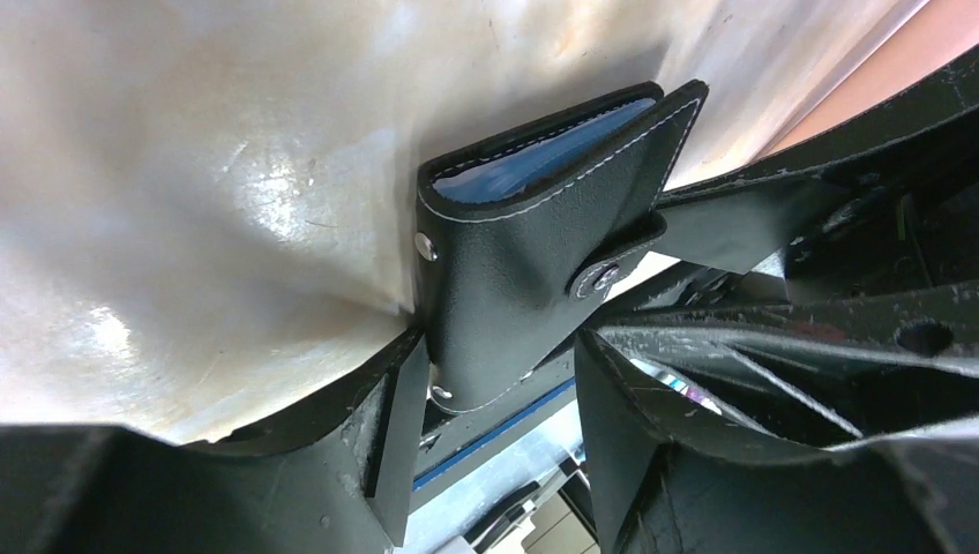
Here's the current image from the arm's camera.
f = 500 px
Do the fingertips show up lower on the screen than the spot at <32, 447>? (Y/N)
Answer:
N
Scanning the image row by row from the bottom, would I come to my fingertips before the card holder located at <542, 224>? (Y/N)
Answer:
Y
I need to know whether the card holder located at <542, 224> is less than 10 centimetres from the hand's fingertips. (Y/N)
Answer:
Y
